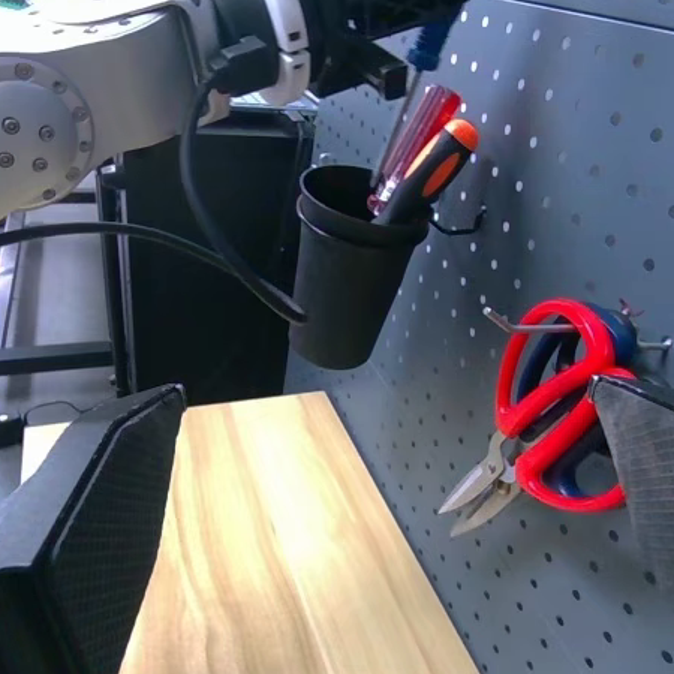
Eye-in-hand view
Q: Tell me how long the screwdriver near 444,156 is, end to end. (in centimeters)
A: 6.4
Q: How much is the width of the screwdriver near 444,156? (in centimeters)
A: 2.1
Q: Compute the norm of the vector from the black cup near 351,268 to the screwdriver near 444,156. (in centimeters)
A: 7.6
